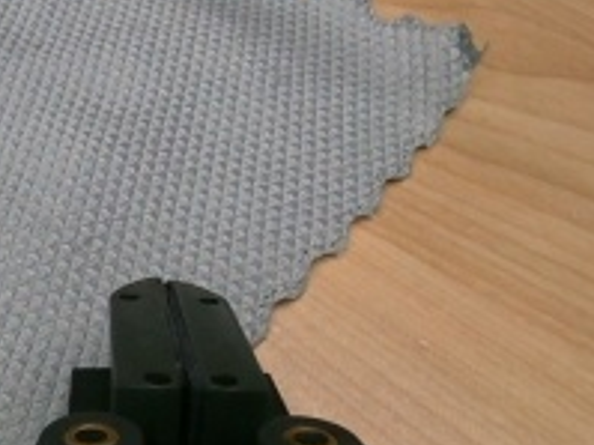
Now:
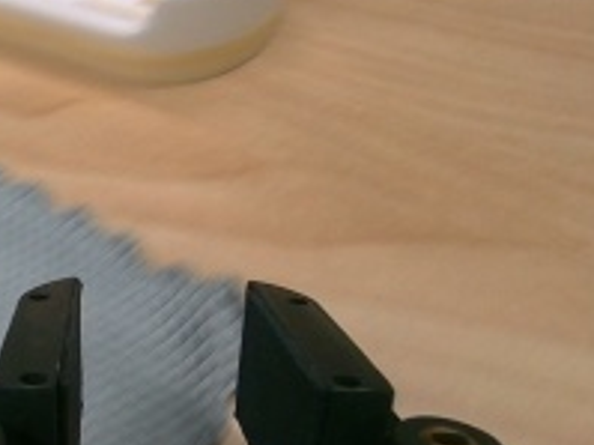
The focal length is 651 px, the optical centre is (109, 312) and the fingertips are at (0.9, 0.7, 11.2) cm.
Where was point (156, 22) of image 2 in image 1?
out of view
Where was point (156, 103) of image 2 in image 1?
out of view
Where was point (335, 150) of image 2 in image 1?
[539, 5]
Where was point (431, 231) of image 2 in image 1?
out of view
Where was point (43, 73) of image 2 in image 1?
out of view
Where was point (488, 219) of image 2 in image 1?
out of view
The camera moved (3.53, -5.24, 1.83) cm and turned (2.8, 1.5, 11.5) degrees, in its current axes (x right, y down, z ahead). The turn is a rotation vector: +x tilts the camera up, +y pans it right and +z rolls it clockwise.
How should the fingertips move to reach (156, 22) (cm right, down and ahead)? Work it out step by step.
Same point in image 1: out of view, so can't triangulate
Depth by eye ≈ 15.7 cm
Right of the camera = (x - centre x) * depth / focal length = (156 - 109) * 15.7 / 651 = 1.1 cm
Down from the camera = (y - centre y) * depth / focal length = (22 - 312) * 15.7 / 651 = -7.0 cm
From the fingertips = (right, down, depth) - fingertips = (1.1, -7.0, 15.7) - (0.9, 0.7, 11.2) = (0.2, -7.7, 4.5) cm
Between the fingers? no
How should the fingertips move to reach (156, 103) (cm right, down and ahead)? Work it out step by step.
Same point in image 1: out of view, so can't triangulate
Depth by eye ≈ 16.8 cm
Right of the camera = (x - centre x) * depth / focal length = (156 - 109) * 16.8 / 651 = 1.2 cm
Down from the camera = (y - centre y) * depth / focal length = (103 - 312) * 16.8 / 651 = -5.4 cm
From the fingertips = (right, down, depth) - fingertips = (1.2, -5.4, 16.8) - (0.9, 0.7, 11.2) = (0.3, -6.1, 5.6) cm
Between the fingers? no
